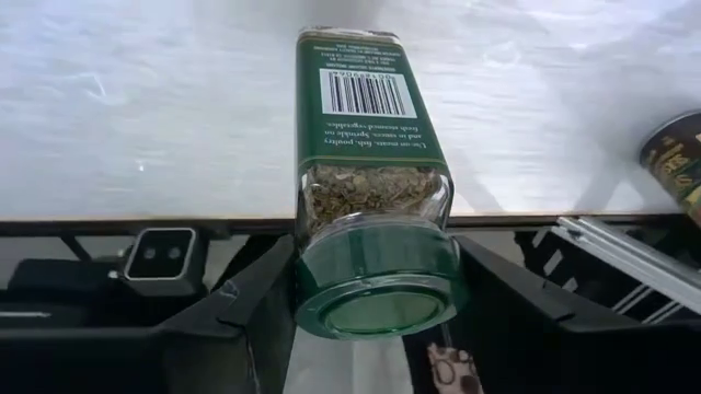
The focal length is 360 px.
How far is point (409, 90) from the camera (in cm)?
12.1
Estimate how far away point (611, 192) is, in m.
0.28
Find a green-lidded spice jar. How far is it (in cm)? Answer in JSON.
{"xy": [380, 285], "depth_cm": 8.1}
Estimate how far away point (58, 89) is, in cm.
19.9
